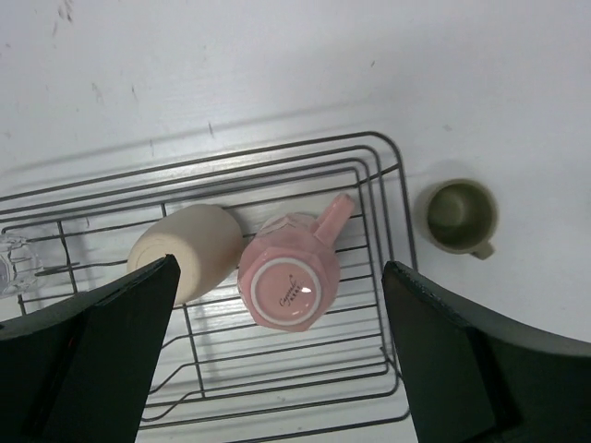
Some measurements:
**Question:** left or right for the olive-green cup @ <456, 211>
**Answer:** right

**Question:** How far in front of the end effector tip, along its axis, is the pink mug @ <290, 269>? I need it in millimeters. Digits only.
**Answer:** 49

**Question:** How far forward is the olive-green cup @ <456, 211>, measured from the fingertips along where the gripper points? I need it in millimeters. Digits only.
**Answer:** 155

